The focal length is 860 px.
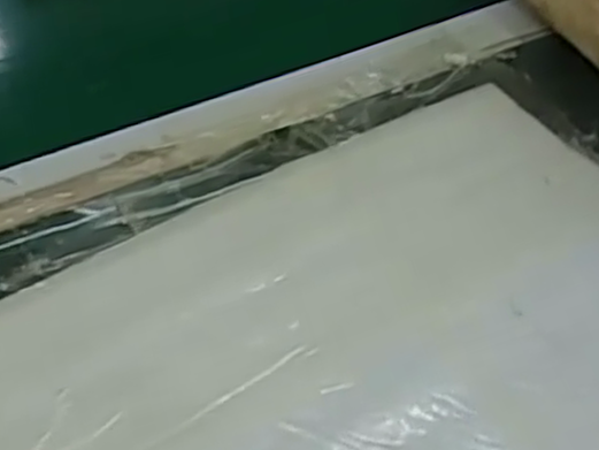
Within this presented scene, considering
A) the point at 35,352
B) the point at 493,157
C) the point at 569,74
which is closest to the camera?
the point at 35,352

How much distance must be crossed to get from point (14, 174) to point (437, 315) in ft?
0.760

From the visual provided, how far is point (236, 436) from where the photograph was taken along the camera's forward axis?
1.273ft

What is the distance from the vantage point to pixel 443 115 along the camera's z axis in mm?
522

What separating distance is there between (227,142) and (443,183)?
4.77 inches

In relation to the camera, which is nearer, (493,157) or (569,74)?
(493,157)

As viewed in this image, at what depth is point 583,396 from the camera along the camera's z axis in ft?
1.393

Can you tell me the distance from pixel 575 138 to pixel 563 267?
0.362 ft

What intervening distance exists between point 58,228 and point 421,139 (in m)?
0.214

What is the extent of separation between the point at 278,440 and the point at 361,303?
0.081 metres

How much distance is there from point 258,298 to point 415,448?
9.7 centimetres

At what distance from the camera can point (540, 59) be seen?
0.580m

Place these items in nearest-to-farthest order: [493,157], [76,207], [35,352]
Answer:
[35,352] → [76,207] → [493,157]

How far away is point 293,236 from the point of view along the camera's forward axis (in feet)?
1.469

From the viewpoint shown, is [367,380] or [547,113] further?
[547,113]

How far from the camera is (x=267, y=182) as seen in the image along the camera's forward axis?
0.463 metres

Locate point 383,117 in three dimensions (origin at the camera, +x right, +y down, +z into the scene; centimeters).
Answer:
(4.9, -6.4, 51.8)

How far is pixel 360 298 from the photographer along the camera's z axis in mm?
434

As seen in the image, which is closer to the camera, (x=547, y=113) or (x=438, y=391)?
(x=438, y=391)

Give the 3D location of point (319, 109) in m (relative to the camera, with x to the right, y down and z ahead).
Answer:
(0.011, -0.069, 0.514)

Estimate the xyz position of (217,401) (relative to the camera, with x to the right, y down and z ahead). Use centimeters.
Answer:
(-3.8, 7.8, 39.5)

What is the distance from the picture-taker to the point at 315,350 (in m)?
0.415

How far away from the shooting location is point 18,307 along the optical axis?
40.3 centimetres
